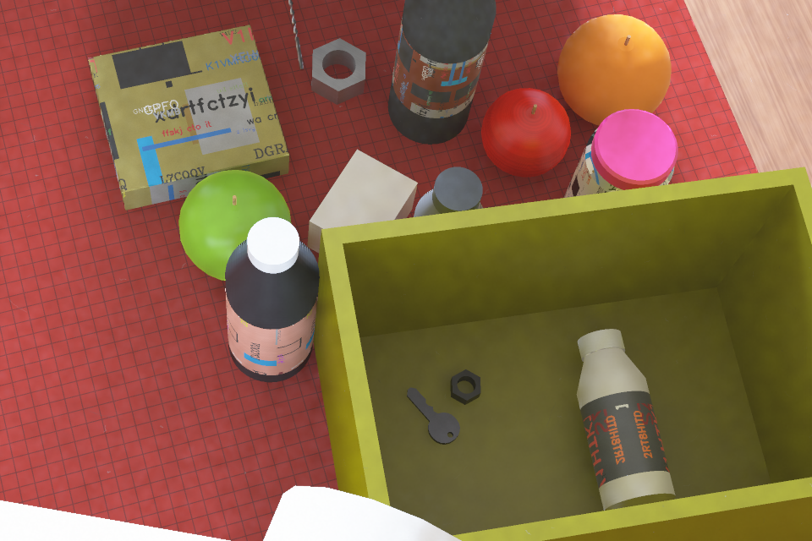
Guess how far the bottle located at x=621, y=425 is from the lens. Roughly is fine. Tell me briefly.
Roughly 38 inches from the viewpoint.

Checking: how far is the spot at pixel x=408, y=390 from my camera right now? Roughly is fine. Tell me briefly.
About 40 inches from the camera.

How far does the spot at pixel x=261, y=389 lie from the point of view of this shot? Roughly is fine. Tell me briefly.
Around 40 inches.

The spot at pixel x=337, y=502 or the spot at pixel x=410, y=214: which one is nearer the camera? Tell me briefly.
The spot at pixel x=337, y=502 is nearer.

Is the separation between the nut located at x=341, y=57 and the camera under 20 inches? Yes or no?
No

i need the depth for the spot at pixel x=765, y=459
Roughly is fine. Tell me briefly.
Looks like 40 inches.

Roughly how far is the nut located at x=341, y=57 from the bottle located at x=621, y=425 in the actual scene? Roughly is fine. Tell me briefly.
~14 inches

